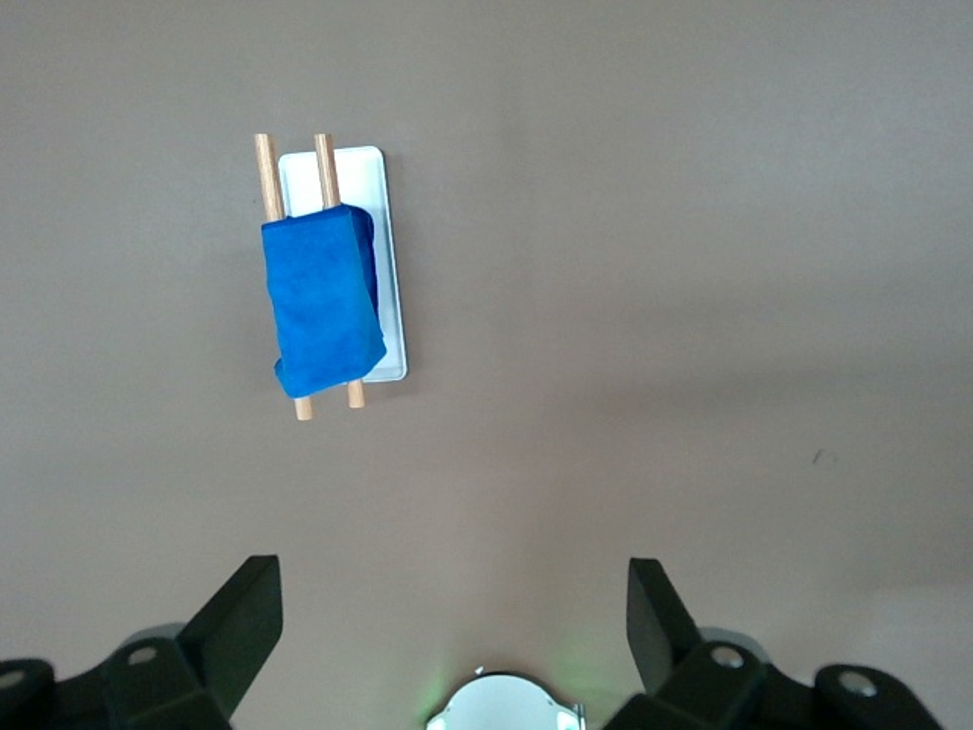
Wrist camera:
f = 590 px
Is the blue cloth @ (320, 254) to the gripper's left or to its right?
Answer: Left
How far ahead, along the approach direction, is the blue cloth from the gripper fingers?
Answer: 0.347 m
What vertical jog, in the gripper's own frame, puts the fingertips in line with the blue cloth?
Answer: Up 0.131 m
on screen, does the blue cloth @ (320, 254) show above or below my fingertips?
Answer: Above
